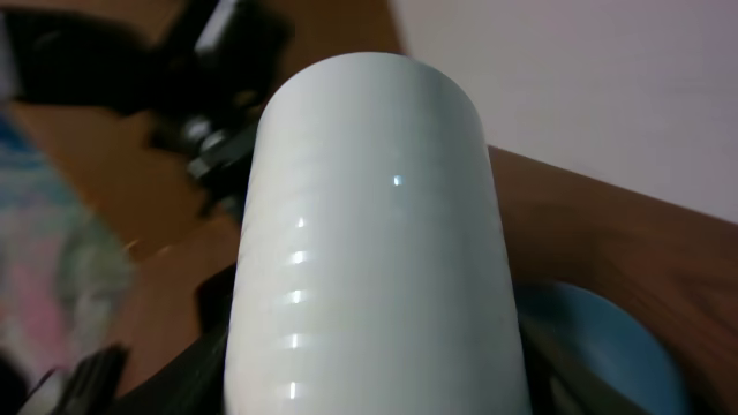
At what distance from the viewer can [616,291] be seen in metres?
0.378

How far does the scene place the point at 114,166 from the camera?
2.688 feet

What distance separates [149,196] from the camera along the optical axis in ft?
2.833

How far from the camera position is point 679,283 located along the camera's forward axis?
14.24 inches

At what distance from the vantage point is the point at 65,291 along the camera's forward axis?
0.879 m

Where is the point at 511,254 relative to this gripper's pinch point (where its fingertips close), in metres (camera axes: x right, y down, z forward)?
(0.188, 0.027, 0.386)

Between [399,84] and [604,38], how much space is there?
479 millimetres

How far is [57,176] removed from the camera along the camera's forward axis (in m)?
0.824

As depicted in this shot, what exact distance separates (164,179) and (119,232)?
0.550ft

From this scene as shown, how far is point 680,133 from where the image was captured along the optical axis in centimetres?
40.4

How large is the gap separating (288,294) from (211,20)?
0.251 m

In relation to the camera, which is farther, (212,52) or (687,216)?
(687,216)

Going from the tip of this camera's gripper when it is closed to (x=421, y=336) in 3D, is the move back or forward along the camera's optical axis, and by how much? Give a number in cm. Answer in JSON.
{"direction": "back", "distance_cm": 2.7}

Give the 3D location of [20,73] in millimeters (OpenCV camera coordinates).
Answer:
(-211, -81, 227)

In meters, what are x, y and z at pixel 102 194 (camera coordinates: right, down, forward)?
(-0.591, -0.026, 0.832)

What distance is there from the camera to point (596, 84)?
18.80 inches

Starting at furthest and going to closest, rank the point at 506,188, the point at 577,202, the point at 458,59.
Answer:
1. the point at 458,59
2. the point at 506,188
3. the point at 577,202

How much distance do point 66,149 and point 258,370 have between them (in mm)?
946

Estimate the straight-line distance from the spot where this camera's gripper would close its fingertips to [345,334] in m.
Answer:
0.030

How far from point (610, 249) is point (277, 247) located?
466mm

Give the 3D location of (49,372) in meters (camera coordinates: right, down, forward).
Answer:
(-0.392, 0.207, 0.459)

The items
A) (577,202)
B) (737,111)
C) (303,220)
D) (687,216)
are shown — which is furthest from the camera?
(577,202)

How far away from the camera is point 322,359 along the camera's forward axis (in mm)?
66

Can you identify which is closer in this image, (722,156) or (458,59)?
(722,156)

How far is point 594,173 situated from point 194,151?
543 millimetres

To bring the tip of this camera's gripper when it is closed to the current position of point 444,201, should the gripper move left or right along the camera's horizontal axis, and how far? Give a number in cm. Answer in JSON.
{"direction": "right", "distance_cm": 1.7}

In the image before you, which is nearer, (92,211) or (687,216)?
(687,216)
